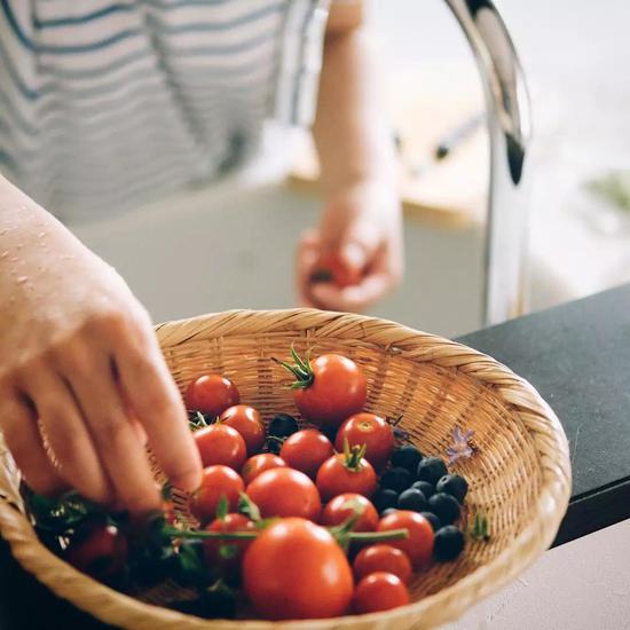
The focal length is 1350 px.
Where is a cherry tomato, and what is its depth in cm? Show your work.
Position in the image: (297, 573)
Opposite edges: (245, 552), (352, 593)
Size in the image = √((352 - 245)² + (593 - 552)²) = 115 px
Actual size ≈ 4.6 cm
Depth = focal length × actual size / size in the image = 1350 × 4.6 / 115 = 54.0 cm
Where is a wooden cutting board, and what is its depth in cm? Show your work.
Position in the image: (419, 141)
Opposite edges: (293, 187), (486, 130)
Size in the image = √((486 - 293)² + (187 - 130)²) = 201 px
Actual size ≈ 19.8 cm
Depth = focal length × actual size / size in the image = 1350 × 19.8 / 201 = 133.0 cm
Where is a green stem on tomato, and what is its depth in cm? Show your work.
Position in the image: (254, 534)
Opposite edges: (165, 532), (408, 536)
Size in the image = √((408 - 165)² + (536 - 532)²) = 243 px
Actual size ≈ 10.4 cm
Depth = focal length × actual size / size in the image = 1350 × 10.4 / 243 = 57.8 cm
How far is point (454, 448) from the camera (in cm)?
65.7
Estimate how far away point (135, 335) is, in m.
0.535
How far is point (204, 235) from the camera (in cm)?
124.4
